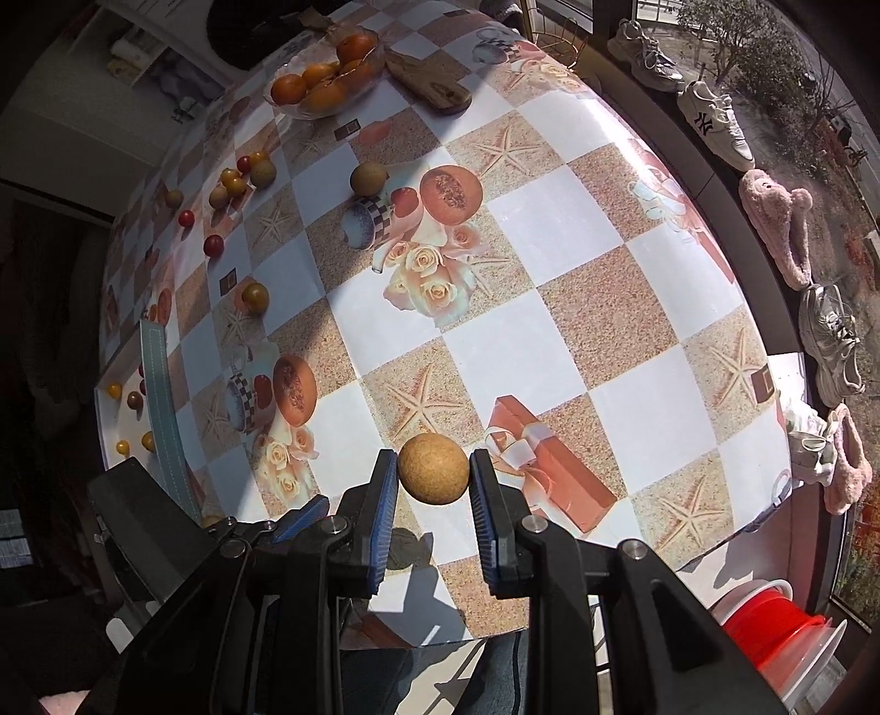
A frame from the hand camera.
**Question:** Measure the width of the tan fruit at (433,468) from the image. (in centimeters)
**Answer:** 2.3 centimeters

**Question:** The tan fruit at (433,468) is how far from the camera, in centimeters?
**Answer:** 10.5 centimeters

